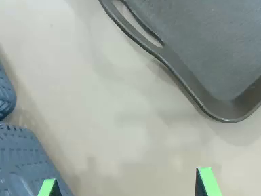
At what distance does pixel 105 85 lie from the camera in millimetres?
258

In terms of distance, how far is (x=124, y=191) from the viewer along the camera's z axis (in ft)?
0.786

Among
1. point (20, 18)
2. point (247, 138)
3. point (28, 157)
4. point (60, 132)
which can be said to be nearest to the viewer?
point (28, 157)

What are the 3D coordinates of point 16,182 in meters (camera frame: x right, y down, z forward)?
(-0.084, 0.062, 0.161)

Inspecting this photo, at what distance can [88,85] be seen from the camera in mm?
260

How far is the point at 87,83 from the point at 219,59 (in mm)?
143

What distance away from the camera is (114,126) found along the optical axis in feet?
0.821

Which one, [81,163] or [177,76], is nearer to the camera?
[177,76]

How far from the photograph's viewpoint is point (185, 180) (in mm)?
233

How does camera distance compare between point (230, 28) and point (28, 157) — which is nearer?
point (28, 157)

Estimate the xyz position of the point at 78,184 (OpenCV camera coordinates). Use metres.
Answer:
(-0.054, 0.092, 0.246)

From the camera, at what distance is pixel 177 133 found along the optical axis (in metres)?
0.241

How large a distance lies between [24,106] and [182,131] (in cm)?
17.8

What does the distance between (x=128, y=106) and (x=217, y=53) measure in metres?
0.108

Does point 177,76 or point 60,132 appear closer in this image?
point 177,76

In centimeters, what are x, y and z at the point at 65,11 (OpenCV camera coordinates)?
(-7.5, -10.4, 27.7)

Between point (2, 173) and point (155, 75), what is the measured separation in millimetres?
171

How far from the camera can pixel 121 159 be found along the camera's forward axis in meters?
0.245

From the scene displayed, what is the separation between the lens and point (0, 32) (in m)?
0.287

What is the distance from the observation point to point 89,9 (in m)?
0.273

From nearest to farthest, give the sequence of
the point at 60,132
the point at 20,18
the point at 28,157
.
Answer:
the point at 28,157 → the point at 60,132 → the point at 20,18

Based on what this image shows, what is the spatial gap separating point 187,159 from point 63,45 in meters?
0.183

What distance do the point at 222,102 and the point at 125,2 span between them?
0.149 metres
